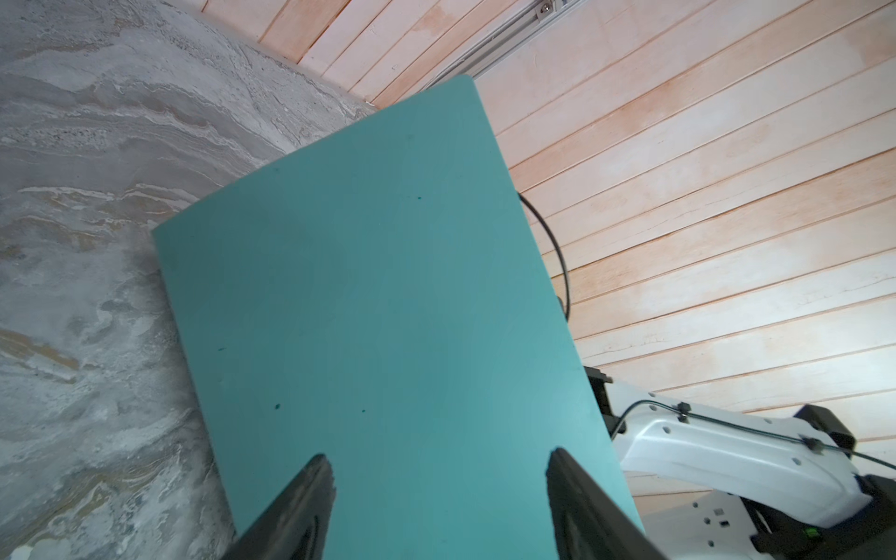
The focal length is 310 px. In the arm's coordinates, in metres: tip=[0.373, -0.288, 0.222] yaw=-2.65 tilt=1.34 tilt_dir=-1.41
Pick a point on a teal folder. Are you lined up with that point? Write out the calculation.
Teal folder: at (378, 341)
Going straight down, the gripper lands at: (148, 523)
Gap right in the picture ≈ 0.024 m
Gap up in the picture ≈ 0.075 m
Picture right, in the arm's axes = (cos(yaw), sin(yaw)) = (cos(-2.65), sin(-2.65)) = (-0.882, -0.472)
Picture up, in the arm's axes = (-sin(yaw), cos(yaw)) = (0.472, -0.882)
Move = gap right * picture right + gap up * picture up = 0.024 * (-0.882, -0.472) + 0.075 * (0.472, -0.882) = (0.014, -0.077) m
New position = tip + move = (0.373, -0.288) + (0.014, -0.077) = (0.387, -0.365) m
Distance to move = sqrt(0.014^2 + (-0.077)^2) = 0.078 m
Lined up (within 0.02 m)? 0.078 >= 0.02, so no
